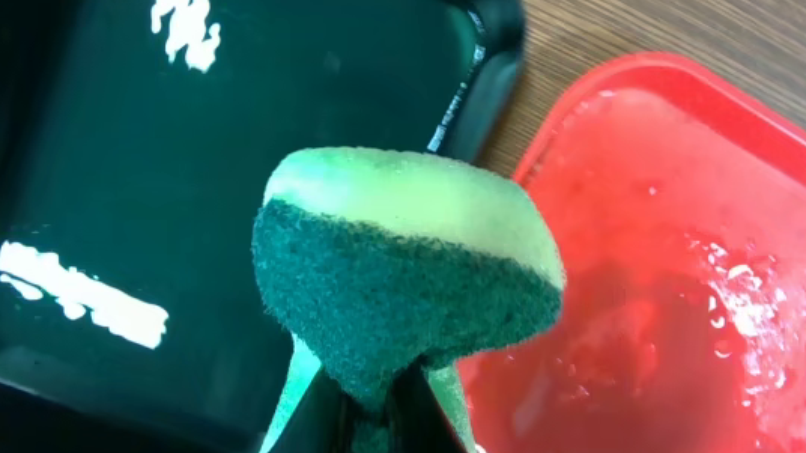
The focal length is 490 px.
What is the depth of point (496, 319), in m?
0.08
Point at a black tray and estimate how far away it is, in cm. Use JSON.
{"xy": [106, 149], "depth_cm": 21.8}
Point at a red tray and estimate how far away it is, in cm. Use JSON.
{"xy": [687, 373], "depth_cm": 26.1}
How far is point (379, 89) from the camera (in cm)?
21.8
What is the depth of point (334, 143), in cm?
22.3
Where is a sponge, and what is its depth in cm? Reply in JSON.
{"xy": [409, 274], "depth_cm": 7.4}
